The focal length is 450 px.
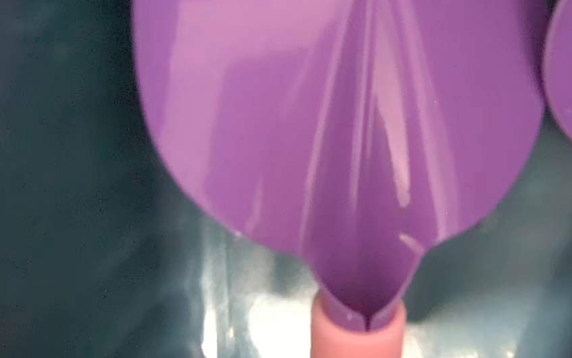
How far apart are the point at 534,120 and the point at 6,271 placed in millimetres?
86

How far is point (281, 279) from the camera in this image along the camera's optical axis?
10.9 centimetres

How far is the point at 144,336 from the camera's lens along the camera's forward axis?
0.336ft

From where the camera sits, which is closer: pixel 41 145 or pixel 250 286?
pixel 41 145

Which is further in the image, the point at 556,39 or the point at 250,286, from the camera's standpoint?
the point at 250,286

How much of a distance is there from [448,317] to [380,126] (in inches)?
2.17

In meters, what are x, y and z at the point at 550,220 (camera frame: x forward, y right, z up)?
(0.092, 0.056, -0.008)

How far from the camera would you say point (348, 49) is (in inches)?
2.65

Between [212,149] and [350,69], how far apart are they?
0.03 m

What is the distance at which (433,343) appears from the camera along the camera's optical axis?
107 millimetres

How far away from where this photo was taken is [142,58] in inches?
2.87

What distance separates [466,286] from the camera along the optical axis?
10.1cm

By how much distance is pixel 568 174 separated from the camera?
8.8 cm

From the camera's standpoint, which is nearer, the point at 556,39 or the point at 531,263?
the point at 556,39

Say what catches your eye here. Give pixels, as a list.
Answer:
- purple shovel (339, 19)

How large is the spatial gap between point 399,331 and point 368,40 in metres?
0.05

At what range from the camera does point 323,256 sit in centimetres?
7.7

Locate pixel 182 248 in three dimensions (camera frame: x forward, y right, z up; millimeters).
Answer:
(106, -23, -14)
